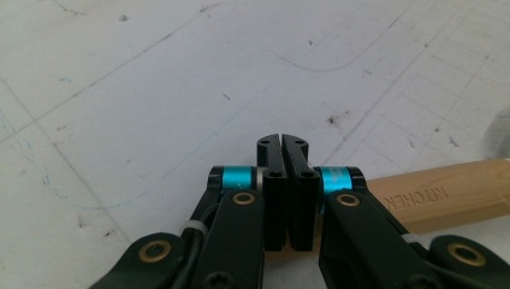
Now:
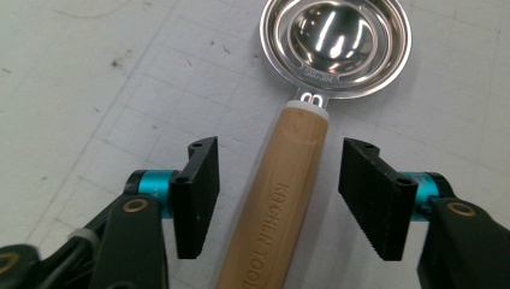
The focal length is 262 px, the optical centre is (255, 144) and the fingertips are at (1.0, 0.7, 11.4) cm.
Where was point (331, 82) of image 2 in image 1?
out of view
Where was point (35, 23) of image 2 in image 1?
[259, 62]
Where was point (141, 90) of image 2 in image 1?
[358, 157]
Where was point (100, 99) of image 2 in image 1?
[313, 152]
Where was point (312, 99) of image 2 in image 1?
out of view
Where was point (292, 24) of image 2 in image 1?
out of view
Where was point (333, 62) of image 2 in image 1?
out of view
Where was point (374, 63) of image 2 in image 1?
out of view
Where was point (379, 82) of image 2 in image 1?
out of view
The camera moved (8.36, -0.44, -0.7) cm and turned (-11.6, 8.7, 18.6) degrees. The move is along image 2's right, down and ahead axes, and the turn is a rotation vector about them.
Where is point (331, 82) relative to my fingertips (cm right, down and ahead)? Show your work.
In image 1: out of view, so can't triangulate
Estimated depth ~ 12.4 cm
Right of the camera = (x - centre x) * depth / focal length = (331 - 255) * 12.4 / 262 = 3.6 cm
Down from the camera = (y - centre y) * depth / focal length = (82 - 144) * 12.4 / 262 = -2.9 cm
From the fingertips = (right, down, depth) - fingertips = (3.6, -2.9, 12.4) - (1.0, 0.7, 11.4) = (2.6, -3.6, 1.0) cm
Between the fingers? no
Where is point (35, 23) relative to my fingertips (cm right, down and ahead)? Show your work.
In image 1: (259, 62)
Lens distortion: small
With the camera's turn undone = (259, 62) rotated by (11.6, -8.7, -18.6) degrees = (179, 8)
Shift in x = 179 - 35 = 144 px
Pixels from centre = 179 - 255 = -76 px
Depth = (focal length * move right - pixels from centre * move ahead) / shift = (262 * 8.36 - (-76) * (-0.7)) / 144 = (2190.32 - 53.2) / 144 = 2137.12 / 144 = 14.8 cm
Right of the camera = (x - centre x) * depth / focal length = (35 - 255) * 14.8 / 262 = -12.4 cm
Down from the camera = (y - centre y) * depth / focal length = (23 - 144) * 14.8 / 262 = -6.8 cm
From the fingertips = (right, down, depth) - fingertips = (-12.4, -6.8, 14.8) - (1.0, 0.7, 11.4) = (-13.4, -7.5, 3.4) cm
Between the fingers? no
